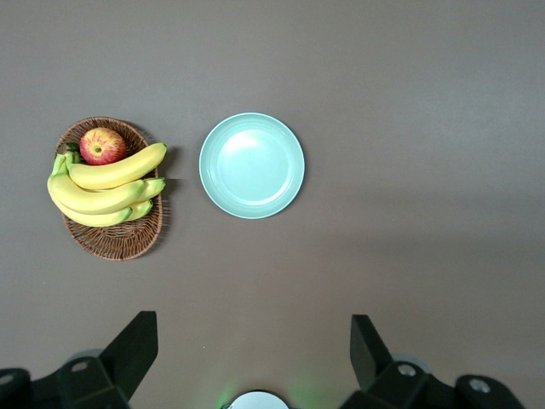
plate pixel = x=251, y=165
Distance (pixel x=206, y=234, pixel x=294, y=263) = 18.8 centimetres
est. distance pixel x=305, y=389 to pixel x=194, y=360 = 25.4 centimetres
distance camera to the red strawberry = can't see any red strawberry
